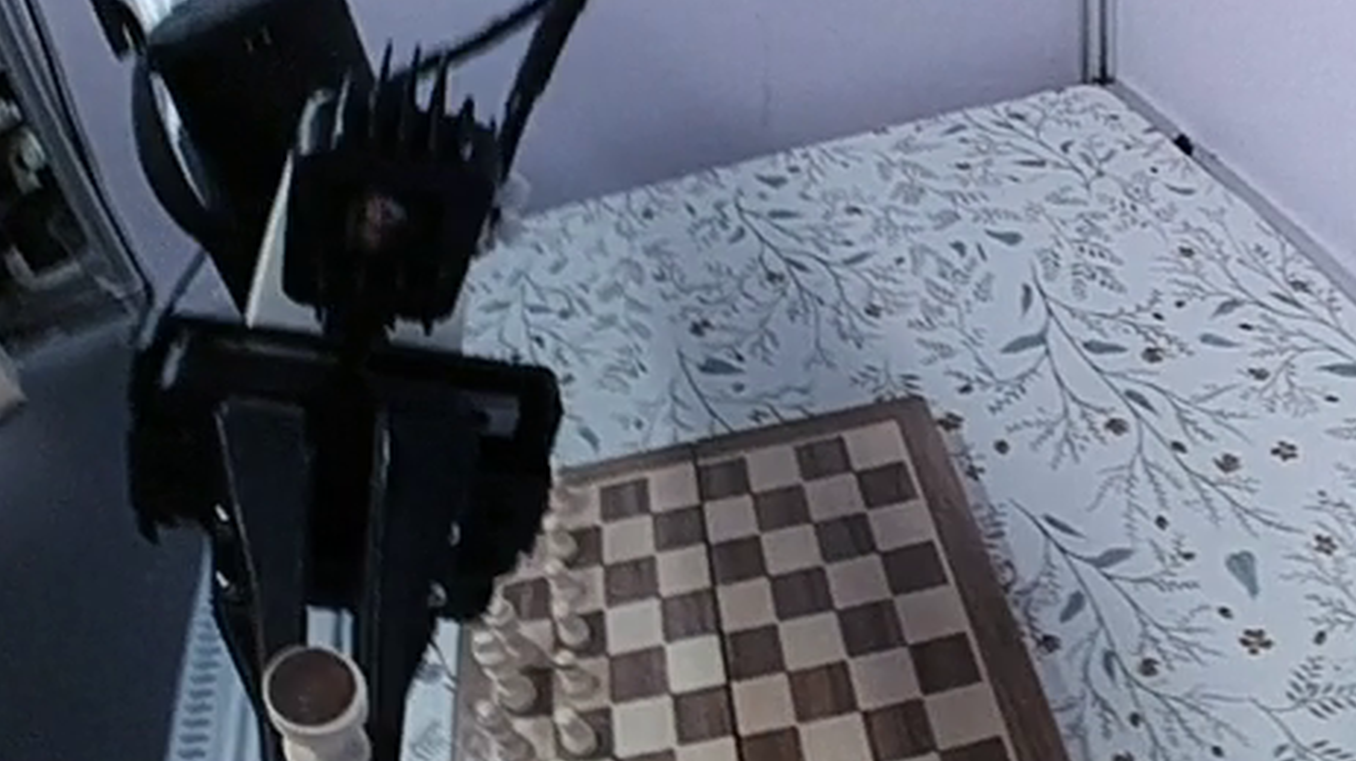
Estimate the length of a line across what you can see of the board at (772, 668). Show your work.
True size ≈ 21.5 cm
Edge pixels: (582, 708), (1012, 618)
Apparent size = √((1012 - 582)² + (708 - 618)²) = 439 px
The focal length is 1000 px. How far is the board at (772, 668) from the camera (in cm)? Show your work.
Depth = focal length × true size / apparent size = 1000 × 21.5 / 439 = 49.0 cm
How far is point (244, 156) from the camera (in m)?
0.237
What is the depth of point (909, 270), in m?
0.745
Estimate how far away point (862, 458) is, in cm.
56.7
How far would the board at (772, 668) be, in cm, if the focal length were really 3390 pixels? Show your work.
Depth = focal length × true size / apparent size = 3390 × 21.5 / 439 = 166.0 cm
